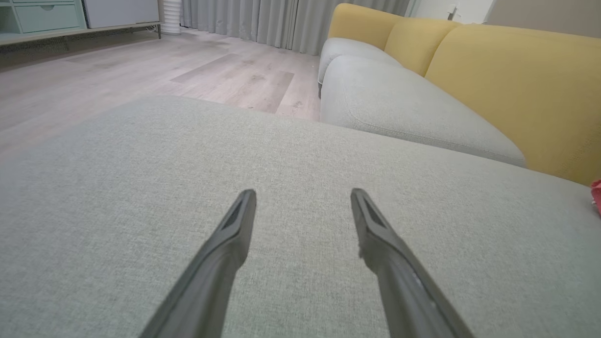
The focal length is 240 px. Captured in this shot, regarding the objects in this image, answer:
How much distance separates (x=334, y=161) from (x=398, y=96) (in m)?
0.57

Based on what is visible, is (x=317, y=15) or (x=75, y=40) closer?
(x=75, y=40)

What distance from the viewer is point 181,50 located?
2.26m

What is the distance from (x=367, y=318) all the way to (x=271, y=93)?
1.67 m

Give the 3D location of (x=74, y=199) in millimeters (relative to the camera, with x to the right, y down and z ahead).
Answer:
(-203, 27, 206)

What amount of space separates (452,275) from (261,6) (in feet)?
12.55

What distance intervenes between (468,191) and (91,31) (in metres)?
2.44

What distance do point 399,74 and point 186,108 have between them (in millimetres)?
1041

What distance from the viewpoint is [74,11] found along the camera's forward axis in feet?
4.97

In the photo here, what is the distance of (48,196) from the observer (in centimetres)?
20.6

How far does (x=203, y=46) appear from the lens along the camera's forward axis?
8.379 feet

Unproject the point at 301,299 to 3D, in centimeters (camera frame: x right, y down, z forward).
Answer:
(0.1, 9.5, 17.0)

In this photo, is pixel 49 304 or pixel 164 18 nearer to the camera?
pixel 49 304

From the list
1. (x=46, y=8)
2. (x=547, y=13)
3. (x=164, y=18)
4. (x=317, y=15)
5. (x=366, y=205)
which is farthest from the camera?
(x=317, y=15)

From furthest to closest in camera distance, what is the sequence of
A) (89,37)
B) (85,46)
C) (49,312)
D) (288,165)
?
(89,37)
(85,46)
(288,165)
(49,312)

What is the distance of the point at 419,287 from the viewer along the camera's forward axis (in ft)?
0.20

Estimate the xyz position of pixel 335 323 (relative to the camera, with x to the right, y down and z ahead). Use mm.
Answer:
(25, 108, 161)

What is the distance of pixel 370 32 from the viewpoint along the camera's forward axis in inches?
97.49

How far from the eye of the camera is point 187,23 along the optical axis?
133.42 inches

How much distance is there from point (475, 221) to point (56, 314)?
1.238 ft

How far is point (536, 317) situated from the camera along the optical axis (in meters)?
0.18

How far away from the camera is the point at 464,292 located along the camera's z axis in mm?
193

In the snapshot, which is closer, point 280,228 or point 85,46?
point 280,228
